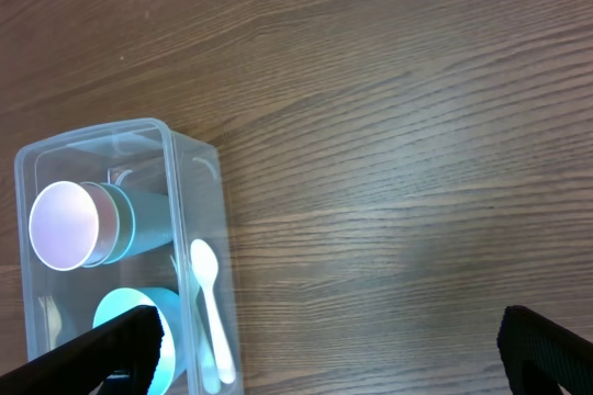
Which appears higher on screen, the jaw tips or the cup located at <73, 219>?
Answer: the cup located at <73, 219>
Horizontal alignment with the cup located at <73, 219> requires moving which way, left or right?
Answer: left
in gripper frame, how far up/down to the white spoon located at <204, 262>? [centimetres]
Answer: 15.3 down
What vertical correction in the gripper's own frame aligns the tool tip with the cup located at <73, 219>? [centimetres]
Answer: 7.0 down
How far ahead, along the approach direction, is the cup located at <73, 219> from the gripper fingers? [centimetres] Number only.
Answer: 18.8
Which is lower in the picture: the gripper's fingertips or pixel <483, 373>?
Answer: pixel <483, 373>
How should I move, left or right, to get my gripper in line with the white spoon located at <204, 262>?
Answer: left
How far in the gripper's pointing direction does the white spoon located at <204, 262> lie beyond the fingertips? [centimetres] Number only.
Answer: 24.6
